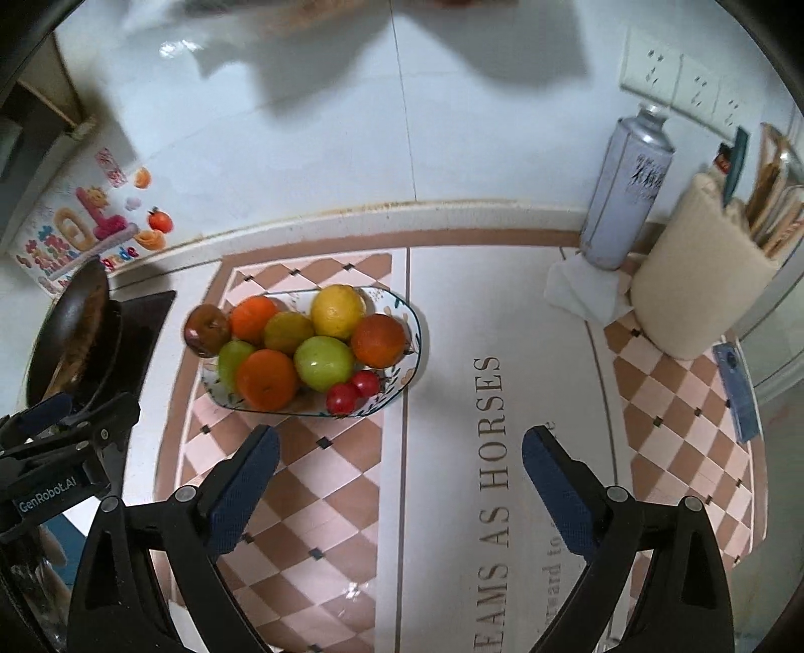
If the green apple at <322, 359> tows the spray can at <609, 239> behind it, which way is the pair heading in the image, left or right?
left
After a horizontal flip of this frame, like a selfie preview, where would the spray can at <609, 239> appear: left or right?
left
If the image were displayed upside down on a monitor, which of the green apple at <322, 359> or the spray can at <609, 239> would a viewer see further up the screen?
the green apple
